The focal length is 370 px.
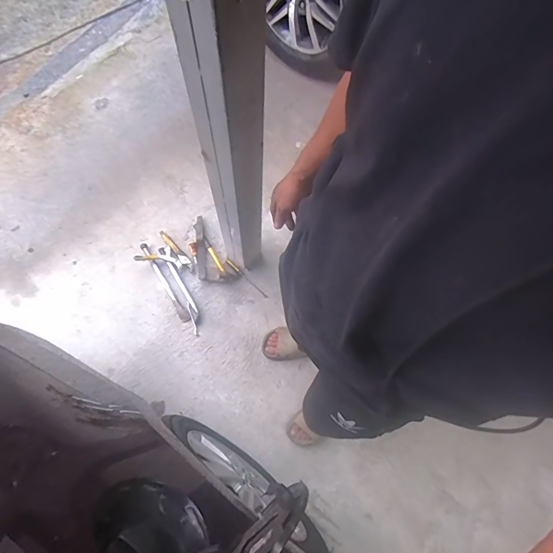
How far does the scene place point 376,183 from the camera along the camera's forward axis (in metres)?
0.320

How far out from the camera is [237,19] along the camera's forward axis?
1.603 ft

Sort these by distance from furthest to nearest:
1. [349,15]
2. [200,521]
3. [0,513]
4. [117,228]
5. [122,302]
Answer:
[117,228], [122,302], [200,521], [0,513], [349,15]

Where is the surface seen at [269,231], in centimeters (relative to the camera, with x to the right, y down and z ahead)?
(-3.0, -19.1, 158.4)

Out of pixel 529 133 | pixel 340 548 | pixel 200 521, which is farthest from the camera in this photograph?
pixel 340 548

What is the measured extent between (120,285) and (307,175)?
1.100 meters

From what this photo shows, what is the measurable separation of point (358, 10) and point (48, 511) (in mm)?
665

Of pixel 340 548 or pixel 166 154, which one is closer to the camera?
pixel 340 548

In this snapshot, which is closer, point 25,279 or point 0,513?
point 0,513

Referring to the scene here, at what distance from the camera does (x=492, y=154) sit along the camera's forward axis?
19.8 cm

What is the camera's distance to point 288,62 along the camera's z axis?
159.7 cm

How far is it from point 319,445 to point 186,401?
521mm

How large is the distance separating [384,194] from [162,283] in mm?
1301

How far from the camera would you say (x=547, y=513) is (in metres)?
1.319

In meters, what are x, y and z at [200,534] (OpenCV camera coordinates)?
(-0.113, 0.387, 0.556)

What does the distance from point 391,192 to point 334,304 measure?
5.25 inches

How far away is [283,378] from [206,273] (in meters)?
0.509

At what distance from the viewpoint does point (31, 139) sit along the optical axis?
5.975 ft

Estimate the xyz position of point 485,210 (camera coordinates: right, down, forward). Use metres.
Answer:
(0.119, -0.038, 0.212)

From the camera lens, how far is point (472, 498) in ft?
4.467

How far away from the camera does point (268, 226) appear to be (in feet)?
5.232

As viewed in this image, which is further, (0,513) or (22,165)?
(22,165)

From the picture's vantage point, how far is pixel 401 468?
1373 mm
